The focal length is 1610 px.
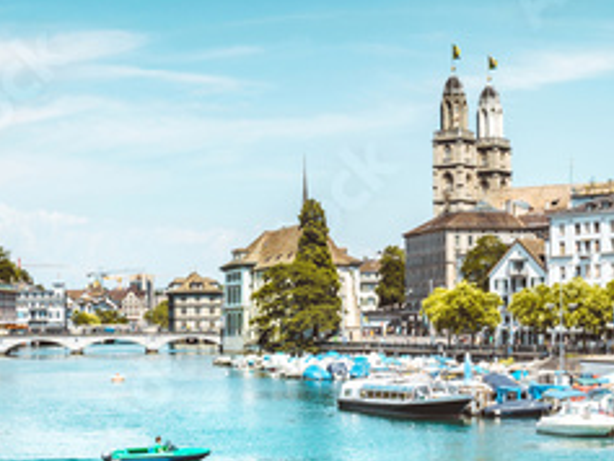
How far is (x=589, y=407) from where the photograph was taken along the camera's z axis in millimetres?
71397

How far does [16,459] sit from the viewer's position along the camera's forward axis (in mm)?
59171

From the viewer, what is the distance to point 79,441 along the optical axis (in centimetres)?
6826

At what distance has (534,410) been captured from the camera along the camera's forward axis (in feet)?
262

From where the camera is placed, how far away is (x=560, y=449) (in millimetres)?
63572

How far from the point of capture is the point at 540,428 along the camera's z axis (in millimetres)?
69884

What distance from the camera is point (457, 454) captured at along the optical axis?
204 ft

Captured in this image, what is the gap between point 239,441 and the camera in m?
69.7
